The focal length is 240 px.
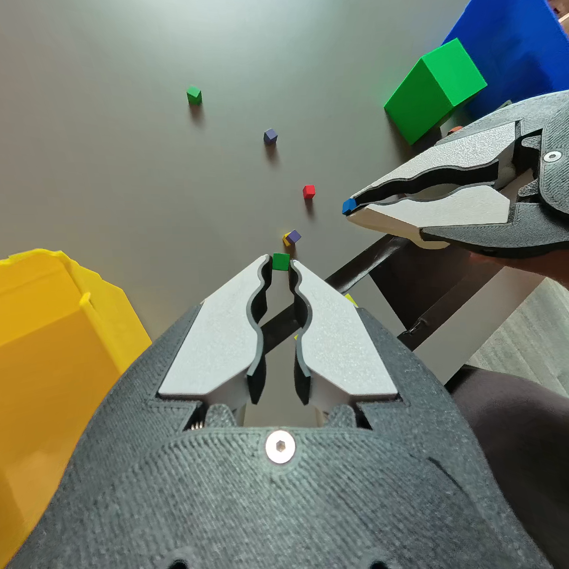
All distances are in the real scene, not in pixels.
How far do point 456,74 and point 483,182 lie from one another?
0.210 meters

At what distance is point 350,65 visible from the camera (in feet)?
0.969

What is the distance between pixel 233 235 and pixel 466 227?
187 mm

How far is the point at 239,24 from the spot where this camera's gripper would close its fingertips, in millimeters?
302

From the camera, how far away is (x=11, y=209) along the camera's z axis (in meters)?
0.198

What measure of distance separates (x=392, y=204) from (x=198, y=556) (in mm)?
184

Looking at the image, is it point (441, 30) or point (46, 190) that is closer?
point (46, 190)

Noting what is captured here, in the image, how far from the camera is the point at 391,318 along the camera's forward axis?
26.9cm

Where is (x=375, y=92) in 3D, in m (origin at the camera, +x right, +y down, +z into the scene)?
(0.114, -0.242, 0.300)

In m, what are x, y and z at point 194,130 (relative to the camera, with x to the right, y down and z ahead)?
(-0.091, -0.156, 0.242)

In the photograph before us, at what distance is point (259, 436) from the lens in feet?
0.170

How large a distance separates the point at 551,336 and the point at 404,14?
177.2 cm

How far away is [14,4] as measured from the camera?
0.708ft

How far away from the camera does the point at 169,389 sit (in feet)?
0.214

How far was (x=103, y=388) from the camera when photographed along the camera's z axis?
19.7 centimetres

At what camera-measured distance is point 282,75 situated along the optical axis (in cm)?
27.2

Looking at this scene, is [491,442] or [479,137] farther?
[491,442]

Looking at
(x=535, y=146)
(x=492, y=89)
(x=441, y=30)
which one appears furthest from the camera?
(x=441, y=30)

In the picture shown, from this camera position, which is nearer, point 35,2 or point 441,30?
point 35,2

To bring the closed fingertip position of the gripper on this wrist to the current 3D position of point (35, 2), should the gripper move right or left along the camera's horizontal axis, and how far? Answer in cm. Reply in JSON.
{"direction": "left", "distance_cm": 23.0}

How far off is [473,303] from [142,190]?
0.391 m

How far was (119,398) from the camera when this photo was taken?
63 mm

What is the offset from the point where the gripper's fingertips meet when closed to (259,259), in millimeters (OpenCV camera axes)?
(-13, 1, -26)

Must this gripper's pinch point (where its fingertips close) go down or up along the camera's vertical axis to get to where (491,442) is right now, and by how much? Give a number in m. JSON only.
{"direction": "down", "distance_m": 0.165}

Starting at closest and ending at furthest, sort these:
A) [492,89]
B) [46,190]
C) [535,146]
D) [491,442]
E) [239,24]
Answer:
[535,146] → [46,190] → [491,442] → [239,24] → [492,89]

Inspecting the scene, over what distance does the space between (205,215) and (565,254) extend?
0.259 m

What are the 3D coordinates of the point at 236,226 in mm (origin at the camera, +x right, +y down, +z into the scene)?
(-49, -59, 241)
